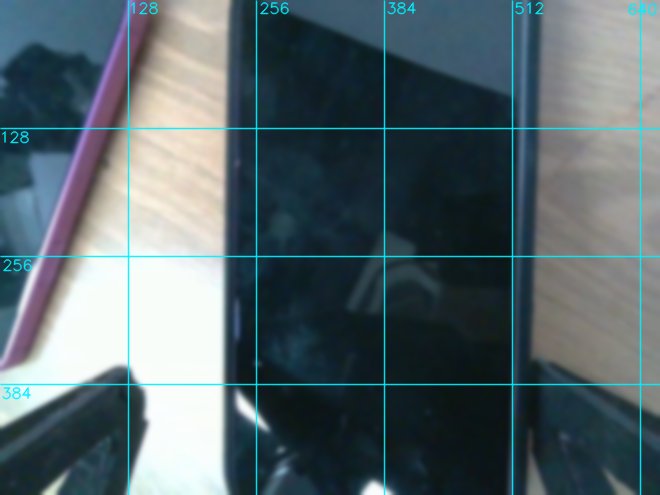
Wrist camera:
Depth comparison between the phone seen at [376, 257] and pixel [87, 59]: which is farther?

pixel [87, 59]

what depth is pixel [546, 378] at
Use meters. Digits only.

0.085

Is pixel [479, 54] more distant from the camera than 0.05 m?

Yes

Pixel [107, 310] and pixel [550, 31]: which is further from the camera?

pixel [107, 310]

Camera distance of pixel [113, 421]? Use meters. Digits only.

0.082

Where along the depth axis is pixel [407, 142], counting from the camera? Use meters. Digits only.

0.098

